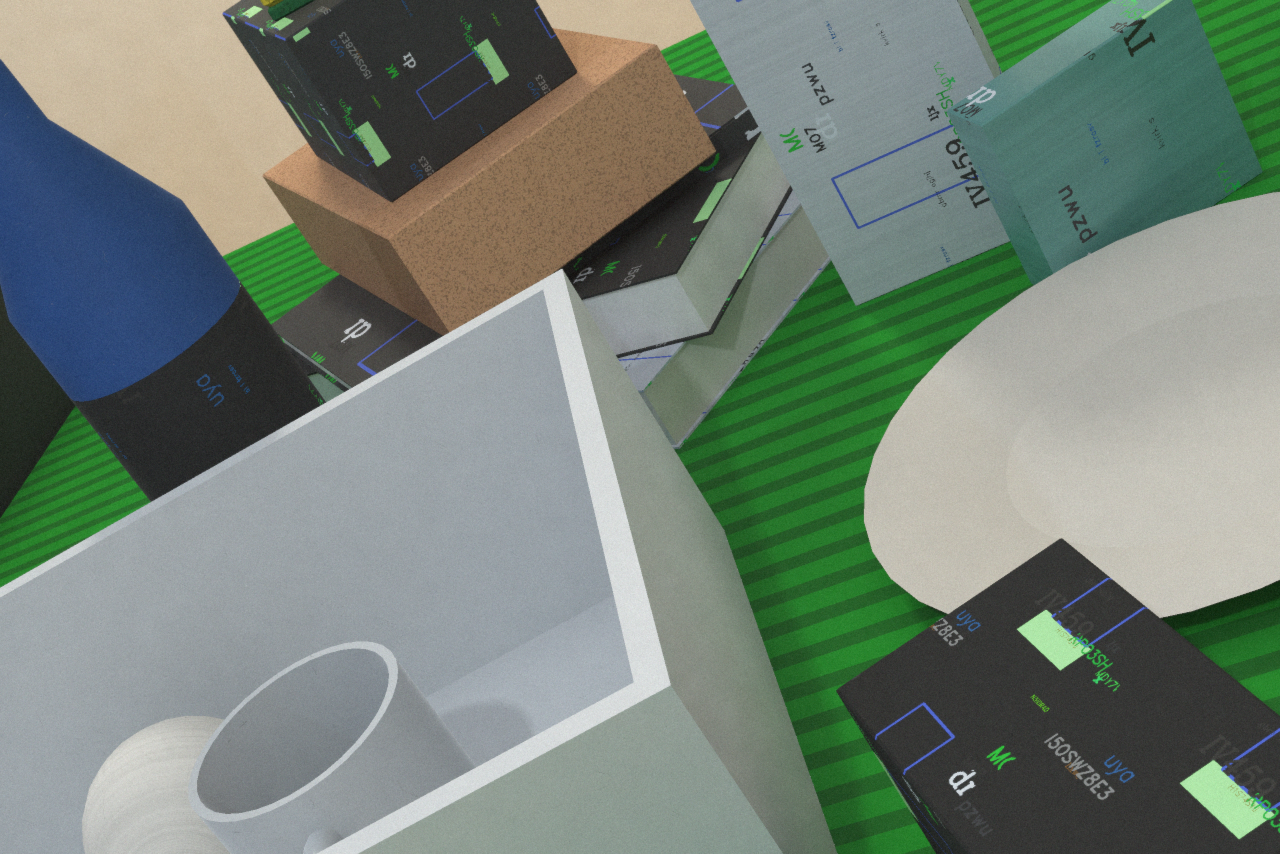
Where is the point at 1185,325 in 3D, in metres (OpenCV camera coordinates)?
(0.186, -0.035, 0.672)

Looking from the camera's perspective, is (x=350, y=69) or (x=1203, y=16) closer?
(x=350, y=69)

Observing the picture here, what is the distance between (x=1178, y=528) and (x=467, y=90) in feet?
1.164

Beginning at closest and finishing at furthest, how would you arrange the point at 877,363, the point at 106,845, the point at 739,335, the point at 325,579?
the point at 106,845, the point at 325,579, the point at 877,363, the point at 739,335

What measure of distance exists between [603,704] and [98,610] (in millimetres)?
309

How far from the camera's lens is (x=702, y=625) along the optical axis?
538 millimetres

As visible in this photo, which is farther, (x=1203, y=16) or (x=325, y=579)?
(x=1203, y=16)

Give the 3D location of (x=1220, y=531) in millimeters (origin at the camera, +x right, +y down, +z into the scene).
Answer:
(168, 30, 573)

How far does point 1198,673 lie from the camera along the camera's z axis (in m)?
0.424

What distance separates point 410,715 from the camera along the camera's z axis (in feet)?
1.833

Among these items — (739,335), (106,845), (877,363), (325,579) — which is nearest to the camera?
(106,845)

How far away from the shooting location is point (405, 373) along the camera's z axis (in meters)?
0.672

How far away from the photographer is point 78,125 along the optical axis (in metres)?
3.288

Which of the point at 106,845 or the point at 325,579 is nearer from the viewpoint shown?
the point at 106,845

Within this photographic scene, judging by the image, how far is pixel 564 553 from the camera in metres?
0.710

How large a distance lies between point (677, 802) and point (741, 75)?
1.254ft

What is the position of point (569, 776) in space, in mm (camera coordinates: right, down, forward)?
(-16, 79, 446)

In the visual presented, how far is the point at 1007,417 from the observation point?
2.221 ft

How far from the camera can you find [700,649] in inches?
20.10

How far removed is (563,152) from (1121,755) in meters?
0.435

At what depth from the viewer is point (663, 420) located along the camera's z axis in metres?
0.788

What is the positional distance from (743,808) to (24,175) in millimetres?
374

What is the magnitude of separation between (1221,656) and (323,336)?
46.5 cm
